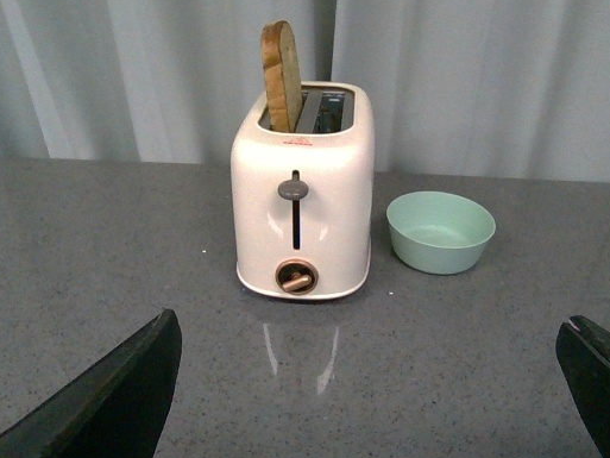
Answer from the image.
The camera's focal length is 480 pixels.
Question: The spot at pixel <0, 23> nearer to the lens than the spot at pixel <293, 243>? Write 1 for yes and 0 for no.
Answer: 0

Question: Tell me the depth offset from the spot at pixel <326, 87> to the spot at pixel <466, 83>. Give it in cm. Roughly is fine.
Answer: Approximately 9 cm.

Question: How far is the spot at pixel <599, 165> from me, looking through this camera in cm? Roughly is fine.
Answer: Approximately 69 cm.

